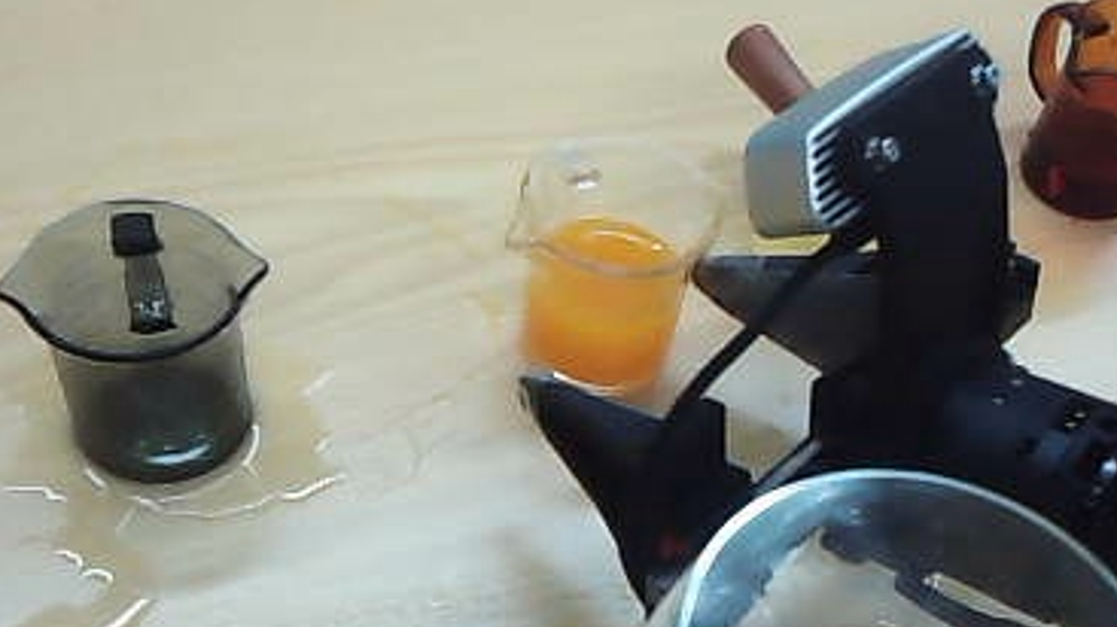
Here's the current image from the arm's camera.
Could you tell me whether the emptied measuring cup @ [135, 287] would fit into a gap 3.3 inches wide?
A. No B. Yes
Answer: B
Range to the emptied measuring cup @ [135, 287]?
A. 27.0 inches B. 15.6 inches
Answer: B
